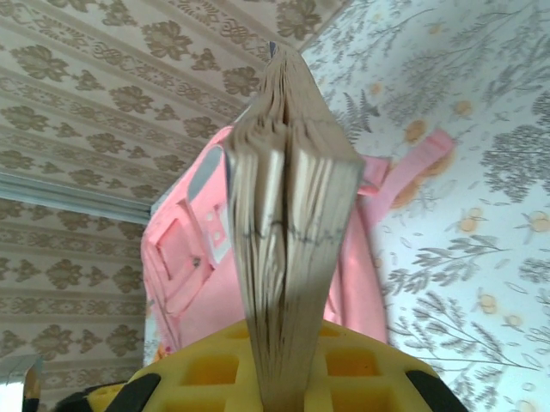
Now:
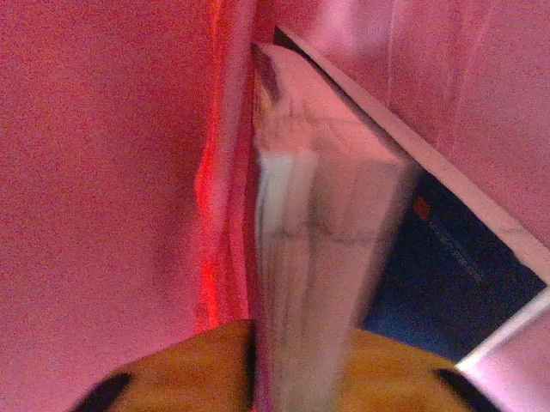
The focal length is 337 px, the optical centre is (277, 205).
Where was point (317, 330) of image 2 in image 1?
moved
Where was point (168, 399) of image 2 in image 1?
on the gripper
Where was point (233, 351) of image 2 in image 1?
on the gripper
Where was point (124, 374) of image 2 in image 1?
on the gripper
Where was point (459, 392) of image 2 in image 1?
on the gripper
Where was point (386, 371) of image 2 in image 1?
on the gripper
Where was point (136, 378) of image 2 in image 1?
on the gripper
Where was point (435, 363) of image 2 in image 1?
on the gripper
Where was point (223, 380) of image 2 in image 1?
on the gripper
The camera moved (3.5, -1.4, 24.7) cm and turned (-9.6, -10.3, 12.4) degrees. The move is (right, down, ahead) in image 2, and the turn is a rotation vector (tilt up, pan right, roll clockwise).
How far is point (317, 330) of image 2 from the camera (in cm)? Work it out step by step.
Match in image 1: it moved, so can't triangulate
Depth by eye ~ 6.2 cm
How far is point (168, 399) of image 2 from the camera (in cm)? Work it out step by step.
Match in image 1: it moves with the camera, so can't triangulate
Depth by eye ~ 5.9 cm
